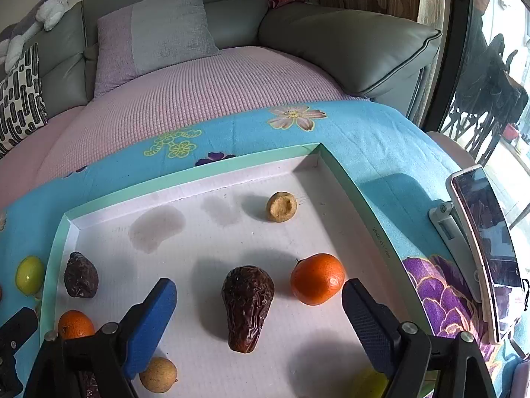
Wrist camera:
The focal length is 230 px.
Question: Suppose the yellow-green fruit @ <369, 385> gets nudged to the right in the picture; would it end up more centred?
Answer: no

Question: To move the yellow-green fruit @ <369, 385> off the picture by the shortest route, should it be slid left or right?
Answer: right

Question: If an editor dragged the two together until they overlapped, respecting occlusion by depth, which of the yellow-green fruit @ <369, 385> or the dark fruit @ <82, 279> would get covered?
Answer: the dark fruit

Question: If the wrist camera were aimed at the orange @ <317, 278>, which way should it pan to aim at the dark fruit @ <82, 279>, right or left?
Answer: left

Question: If a gripper meant to grasp the rightmost of the orange @ <317, 278> or the dark fruit @ <82, 279> in the image slipped onto the other one, which did it end up grasping?
Answer: the dark fruit

